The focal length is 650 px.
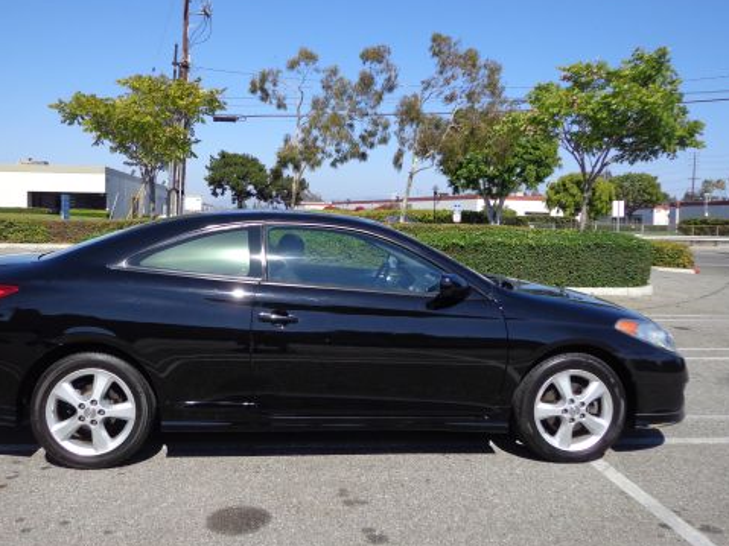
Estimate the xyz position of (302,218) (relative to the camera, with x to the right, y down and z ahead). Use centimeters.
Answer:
(-39, -35, 405)

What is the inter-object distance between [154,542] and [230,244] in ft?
5.53

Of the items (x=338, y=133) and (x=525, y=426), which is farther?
(x=338, y=133)

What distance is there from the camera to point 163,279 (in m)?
3.74

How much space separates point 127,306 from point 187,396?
0.62 m

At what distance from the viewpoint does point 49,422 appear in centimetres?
366

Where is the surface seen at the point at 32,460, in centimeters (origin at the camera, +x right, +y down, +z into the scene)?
(-200, 113, 386)

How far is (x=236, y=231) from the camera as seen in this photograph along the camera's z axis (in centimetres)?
392

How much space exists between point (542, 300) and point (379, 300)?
1045 mm

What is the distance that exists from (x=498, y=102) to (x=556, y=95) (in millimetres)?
14811

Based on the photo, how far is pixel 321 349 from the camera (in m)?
3.72

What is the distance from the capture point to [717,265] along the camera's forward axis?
25098 mm

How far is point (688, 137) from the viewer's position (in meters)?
20.5

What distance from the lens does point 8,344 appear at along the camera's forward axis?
356 centimetres

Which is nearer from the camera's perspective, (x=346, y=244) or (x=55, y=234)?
(x=346, y=244)

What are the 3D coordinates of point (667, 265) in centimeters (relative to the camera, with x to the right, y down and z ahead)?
(900, -24, 1975)

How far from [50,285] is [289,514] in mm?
1861

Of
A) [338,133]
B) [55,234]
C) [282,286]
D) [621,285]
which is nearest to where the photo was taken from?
[282,286]

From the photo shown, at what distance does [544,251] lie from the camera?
40.9 feet

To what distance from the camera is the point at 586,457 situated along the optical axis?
4.11m

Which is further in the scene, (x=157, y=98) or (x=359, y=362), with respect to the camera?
(x=157, y=98)

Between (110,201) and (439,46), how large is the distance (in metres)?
30.2

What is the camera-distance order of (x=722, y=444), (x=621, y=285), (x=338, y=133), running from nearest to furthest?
(x=722, y=444) → (x=621, y=285) → (x=338, y=133)
